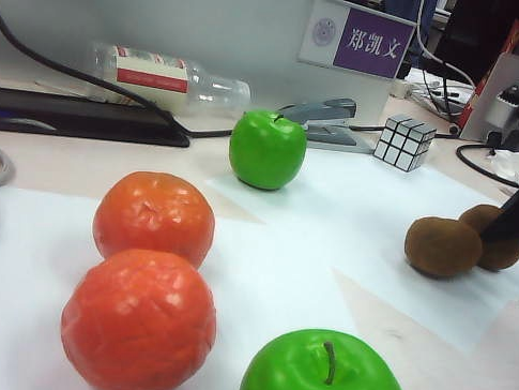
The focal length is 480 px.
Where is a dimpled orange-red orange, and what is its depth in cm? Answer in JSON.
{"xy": [138, 320], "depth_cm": 22.6}
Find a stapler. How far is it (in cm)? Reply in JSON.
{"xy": [325, 118], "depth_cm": 67.6}
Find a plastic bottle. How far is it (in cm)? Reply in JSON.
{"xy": [173, 83], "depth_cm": 58.7}
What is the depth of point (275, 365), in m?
0.22
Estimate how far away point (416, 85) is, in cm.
114.9
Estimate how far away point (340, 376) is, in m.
0.23
